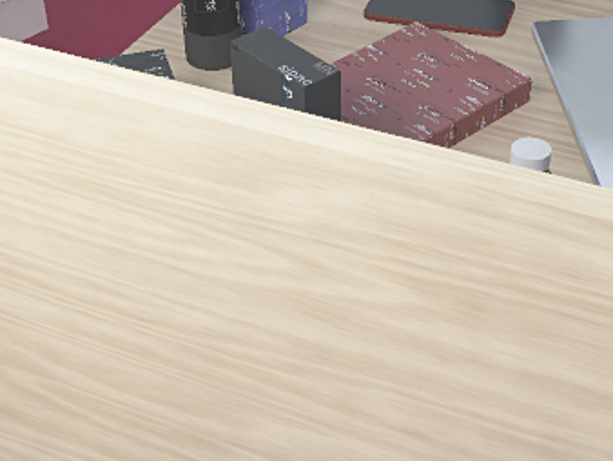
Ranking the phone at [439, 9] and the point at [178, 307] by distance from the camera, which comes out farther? The phone at [439, 9] sits farther back.
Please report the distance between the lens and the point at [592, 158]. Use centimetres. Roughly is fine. It's about 116 cm away.
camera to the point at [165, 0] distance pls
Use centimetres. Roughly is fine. Close to 291 cm.
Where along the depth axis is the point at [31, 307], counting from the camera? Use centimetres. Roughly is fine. I'd say 69 cm.
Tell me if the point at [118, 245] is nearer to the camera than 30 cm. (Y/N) N
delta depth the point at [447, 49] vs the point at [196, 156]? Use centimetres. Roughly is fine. The point at [447, 49] is farther by 72 cm.
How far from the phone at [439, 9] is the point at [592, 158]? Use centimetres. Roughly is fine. Approximately 31 cm.
